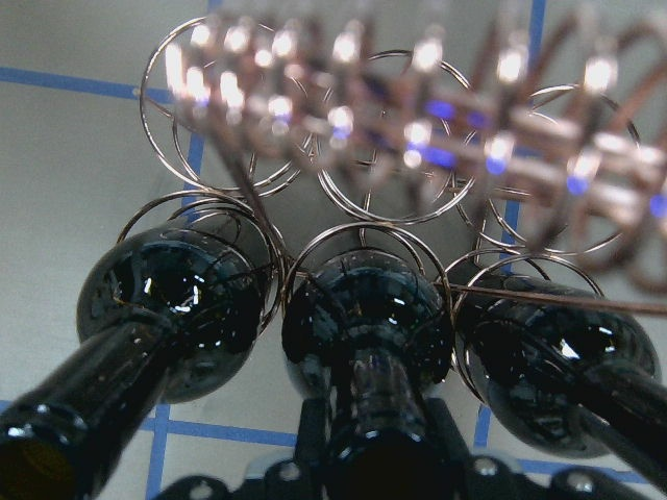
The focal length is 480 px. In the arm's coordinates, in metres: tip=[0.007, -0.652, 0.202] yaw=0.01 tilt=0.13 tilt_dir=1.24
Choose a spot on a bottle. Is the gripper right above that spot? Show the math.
Bottle: pixel (367, 328)
Spot straight below the gripper: (372, 427)
Gap right in the picture ≈ 0.000 m
Gap up in the picture ≈ 0.031 m
Picture right, in the arm's axes = (cos(yaw), sin(yaw)) = (cos(0.01), sin(0.01)) = (1.000, 0.010)
Picture up, in the arm's axes = (-sin(yaw), cos(yaw)) = (-0.010, 1.000)
Move = gap right · picture right + gap up · picture up = 0.000 · (1.000, 0.010) + 0.031 · (-0.010, 1.000) = (0.000, 0.031) m
Target = tip + move = (0.007, -0.652) + (0.000, 0.031) = (0.007, -0.621) m
Distance to move = √(0.000² + 0.031²) = 0.031 m
Lined up (within 0.02 m)? 0.031 ≥ 0.02, so no
